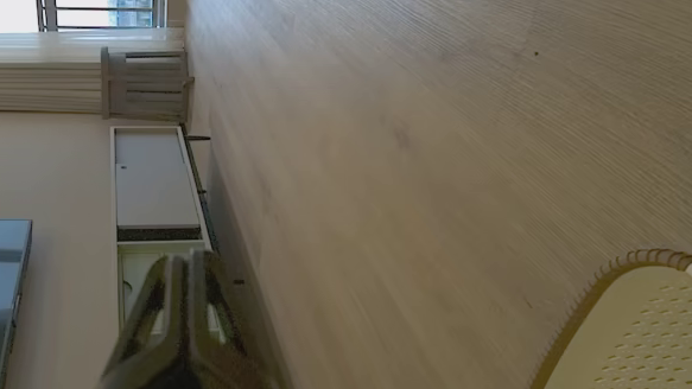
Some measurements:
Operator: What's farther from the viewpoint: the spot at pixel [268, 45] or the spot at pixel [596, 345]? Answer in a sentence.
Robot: Between the spot at pixel [268, 45] and the spot at pixel [596, 345], the object deeper in the scene is the spot at pixel [268, 45].
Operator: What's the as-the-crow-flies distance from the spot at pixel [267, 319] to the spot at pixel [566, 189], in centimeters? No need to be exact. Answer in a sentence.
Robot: The Euclidean distance from the spot at pixel [267, 319] to the spot at pixel [566, 189] measures 148 cm.
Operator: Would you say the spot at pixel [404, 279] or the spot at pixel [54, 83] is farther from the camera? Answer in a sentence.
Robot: When the spot at pixel [404, 279] and the spot at pixel [54, 83] are compared by camera distance, the farther is the spot at pixel [54, 83].
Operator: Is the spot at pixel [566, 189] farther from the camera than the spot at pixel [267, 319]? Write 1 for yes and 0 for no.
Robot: 0
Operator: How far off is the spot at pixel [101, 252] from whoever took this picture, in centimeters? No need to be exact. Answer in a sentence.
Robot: The spot at pixel [101, 252] appears at a camera distance of 250 cm.
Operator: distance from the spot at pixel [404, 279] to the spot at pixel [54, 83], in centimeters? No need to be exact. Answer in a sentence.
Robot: Measured in 3D, the distance from the spot at pixel [404, 279] to the spot at pixel [54, 83] is 339 cm.
